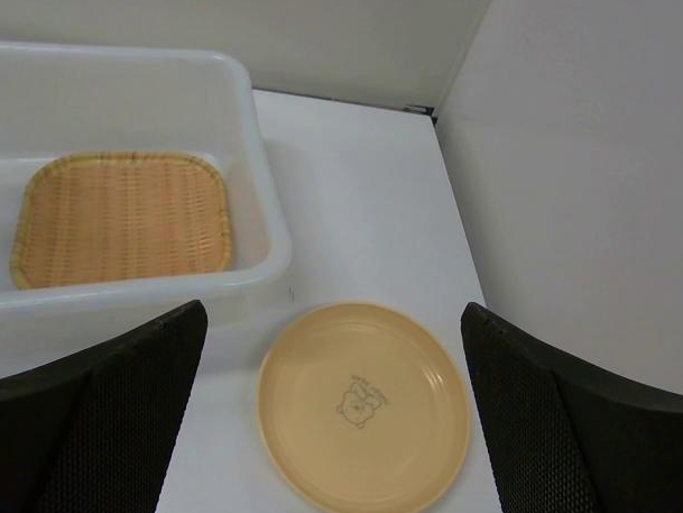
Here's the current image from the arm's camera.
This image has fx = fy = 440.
Question: Can you see whether the surface at 551,374 or the surface at 73,170 is farther from the camera?
Answer: The surface at 73,170 lies farther out.

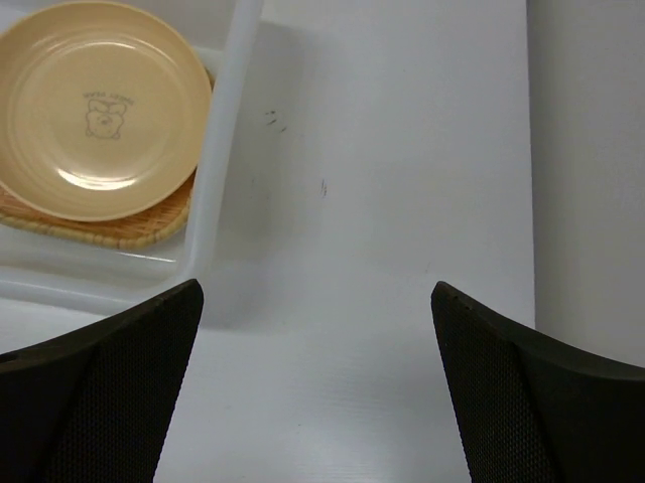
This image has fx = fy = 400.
Question: Can you see whether the surface at 479,347 or the surface at 282,223 is farther from the camera?
Answer: The surface at 282,223 lies farther out.

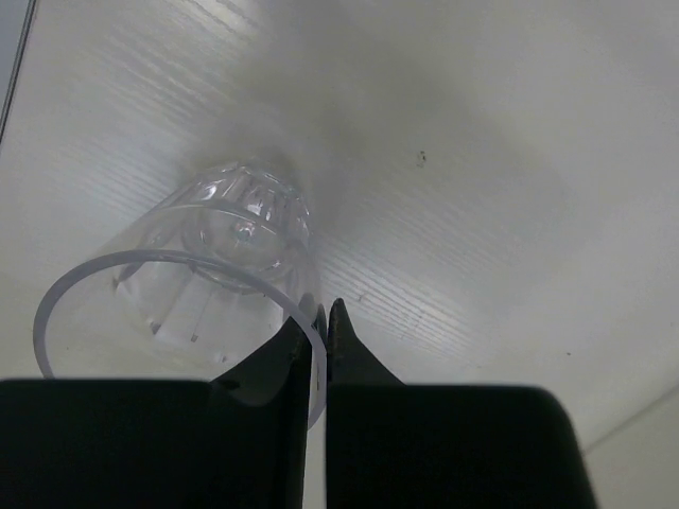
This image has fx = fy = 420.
Question: Can you see whether the surface at 625,210 or the surface at 653,56 is farther from the camera?
Answer: The surface at 625,210 lies farther out.

